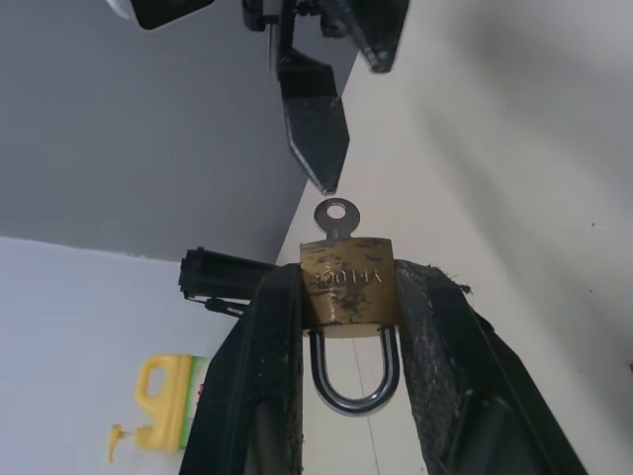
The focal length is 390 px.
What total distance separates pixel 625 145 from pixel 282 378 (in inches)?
6.74

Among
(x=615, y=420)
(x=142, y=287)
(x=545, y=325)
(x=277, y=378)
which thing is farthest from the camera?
(x=142, y=287)

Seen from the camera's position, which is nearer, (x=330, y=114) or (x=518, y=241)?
(x=330, y=114)

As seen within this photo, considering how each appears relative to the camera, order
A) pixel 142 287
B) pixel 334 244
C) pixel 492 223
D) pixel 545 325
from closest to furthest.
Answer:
pixel 334 244, pixel 545 325, pixel 492 223, pixel 142 287

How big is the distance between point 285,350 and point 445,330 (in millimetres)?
28

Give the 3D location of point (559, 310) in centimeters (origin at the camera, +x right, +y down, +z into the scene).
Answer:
(10.7, 3.1, 16.9)

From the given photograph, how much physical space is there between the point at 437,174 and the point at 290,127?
166 mm

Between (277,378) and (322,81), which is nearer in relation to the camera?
(277,378)

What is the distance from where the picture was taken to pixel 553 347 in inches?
6.64

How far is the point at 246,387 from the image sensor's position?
0.061 metres

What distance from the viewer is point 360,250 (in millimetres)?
94

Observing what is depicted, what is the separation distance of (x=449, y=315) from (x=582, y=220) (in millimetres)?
134

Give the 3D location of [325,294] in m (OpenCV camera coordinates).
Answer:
(0.002, 0.013, 0.090)

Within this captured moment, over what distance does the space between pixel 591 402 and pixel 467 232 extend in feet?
0.364

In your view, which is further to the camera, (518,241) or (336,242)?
(518,241)

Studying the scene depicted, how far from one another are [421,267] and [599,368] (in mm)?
115

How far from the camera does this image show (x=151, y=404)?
0.562m

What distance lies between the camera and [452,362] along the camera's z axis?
63 millimetres

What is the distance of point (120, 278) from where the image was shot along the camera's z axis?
82.0 cm

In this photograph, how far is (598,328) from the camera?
0.497ft

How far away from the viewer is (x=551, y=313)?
17.3cm

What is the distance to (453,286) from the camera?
0.076 meters

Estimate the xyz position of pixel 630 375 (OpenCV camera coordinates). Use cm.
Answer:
(11.4, 5.0, 13.9)
